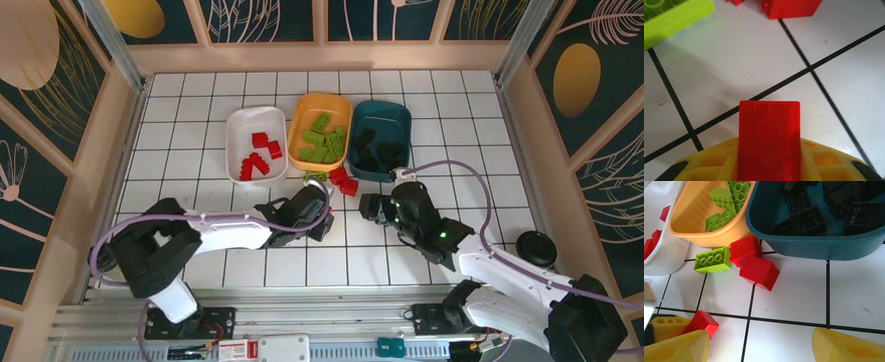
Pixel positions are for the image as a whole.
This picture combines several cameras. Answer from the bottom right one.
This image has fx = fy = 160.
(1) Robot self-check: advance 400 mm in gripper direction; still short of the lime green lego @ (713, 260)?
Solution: Nope
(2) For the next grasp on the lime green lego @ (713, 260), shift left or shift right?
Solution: Left
